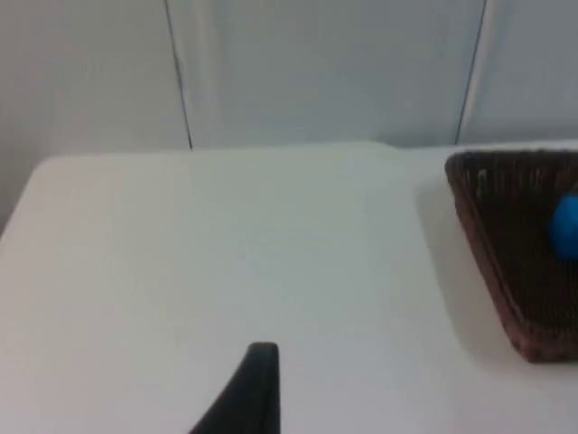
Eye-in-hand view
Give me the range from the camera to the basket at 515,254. 617 millimetres
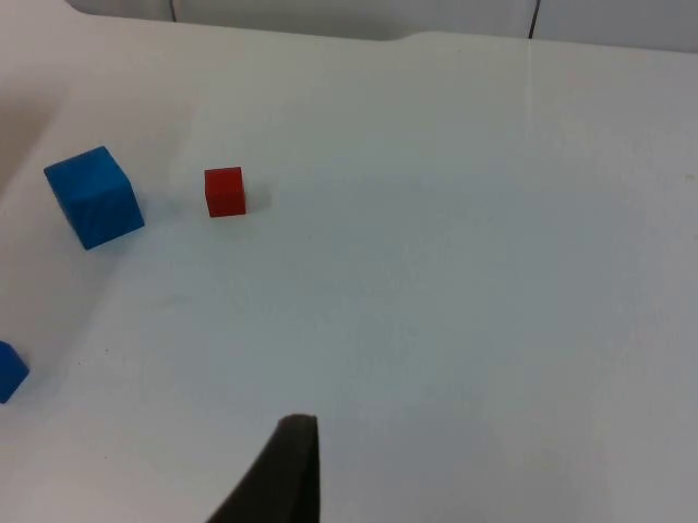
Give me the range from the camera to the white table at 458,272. 515 millimetres
